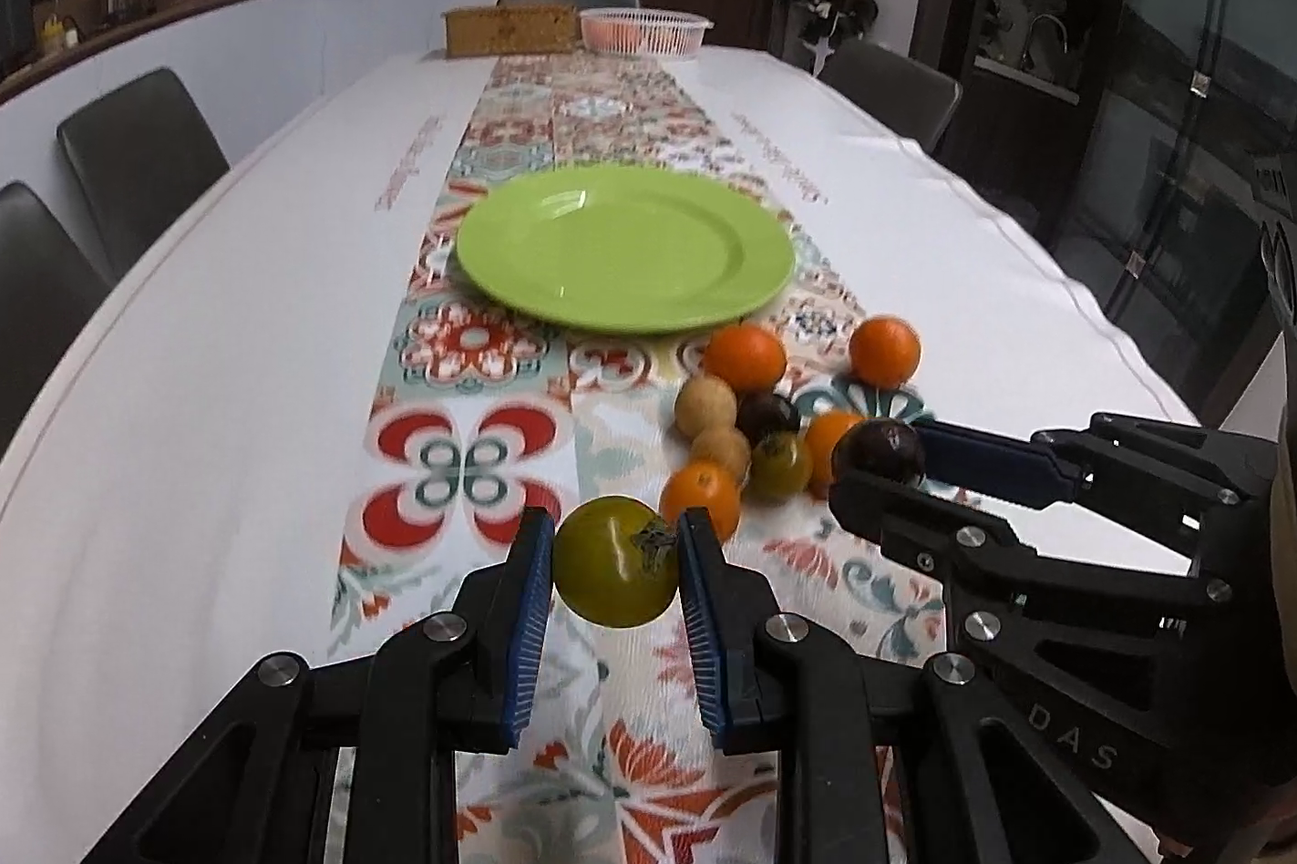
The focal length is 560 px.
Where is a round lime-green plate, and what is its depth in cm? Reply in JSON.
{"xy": [612, 248], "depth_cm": 37.0}
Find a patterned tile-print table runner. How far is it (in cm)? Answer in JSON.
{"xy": [612, 828], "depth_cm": 13.3}
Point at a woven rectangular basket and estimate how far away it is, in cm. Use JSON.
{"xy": [517, 26], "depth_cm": 91.1}
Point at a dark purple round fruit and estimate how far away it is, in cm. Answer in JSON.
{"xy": [876, 446], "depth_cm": 14.6}
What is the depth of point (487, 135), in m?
0.56
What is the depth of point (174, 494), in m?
0.21
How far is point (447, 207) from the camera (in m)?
0.43
